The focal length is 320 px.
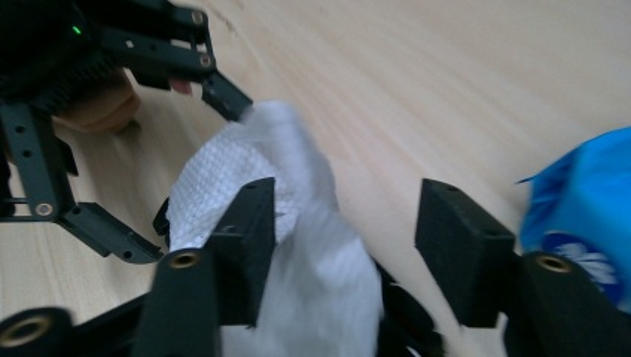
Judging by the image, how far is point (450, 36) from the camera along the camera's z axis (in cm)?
26.8

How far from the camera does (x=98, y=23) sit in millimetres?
144

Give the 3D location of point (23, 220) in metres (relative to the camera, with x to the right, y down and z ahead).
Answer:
(-0.117, 0.016, 0.128)

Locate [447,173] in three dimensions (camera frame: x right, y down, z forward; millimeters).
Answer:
(81, -4, 196)

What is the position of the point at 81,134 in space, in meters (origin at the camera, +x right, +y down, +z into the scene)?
(-0.168, -0.033, 0.231)

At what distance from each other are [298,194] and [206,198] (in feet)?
0.112

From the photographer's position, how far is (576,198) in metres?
0.127

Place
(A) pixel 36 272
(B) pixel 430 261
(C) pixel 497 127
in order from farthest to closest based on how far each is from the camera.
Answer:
(C) pixel 497 127 > (A) pixel 36 272 > (B) pixel 430 261

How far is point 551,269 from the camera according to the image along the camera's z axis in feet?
0.209

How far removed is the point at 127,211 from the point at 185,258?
158 millimetres

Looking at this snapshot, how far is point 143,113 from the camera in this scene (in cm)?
23.9

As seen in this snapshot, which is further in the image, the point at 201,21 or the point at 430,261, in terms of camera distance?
the point at 201,21

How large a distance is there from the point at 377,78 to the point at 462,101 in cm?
6.3

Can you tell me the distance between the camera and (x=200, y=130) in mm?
226

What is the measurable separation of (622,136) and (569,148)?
87 millimetres

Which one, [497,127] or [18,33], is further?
[497,127]

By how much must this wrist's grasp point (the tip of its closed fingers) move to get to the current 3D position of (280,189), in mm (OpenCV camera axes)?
(-19, -5, -14)

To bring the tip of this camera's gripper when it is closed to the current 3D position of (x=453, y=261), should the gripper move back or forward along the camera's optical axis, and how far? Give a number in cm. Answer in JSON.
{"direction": "back", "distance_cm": 3.3}

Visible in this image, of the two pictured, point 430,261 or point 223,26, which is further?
point 223,26

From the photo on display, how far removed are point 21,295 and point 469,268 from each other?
217 millimetres

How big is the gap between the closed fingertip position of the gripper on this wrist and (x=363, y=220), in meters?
0.074

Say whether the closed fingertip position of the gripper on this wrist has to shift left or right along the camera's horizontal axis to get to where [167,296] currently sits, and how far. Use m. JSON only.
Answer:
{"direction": "left", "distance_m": 0.033}

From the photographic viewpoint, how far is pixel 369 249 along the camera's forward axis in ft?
0.567

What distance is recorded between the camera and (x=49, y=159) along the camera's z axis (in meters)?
0.132

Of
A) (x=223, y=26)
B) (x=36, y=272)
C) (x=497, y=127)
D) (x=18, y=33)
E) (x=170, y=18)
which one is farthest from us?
(x=223, y=26)

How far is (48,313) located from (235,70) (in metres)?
0.235

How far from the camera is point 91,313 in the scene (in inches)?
6.41
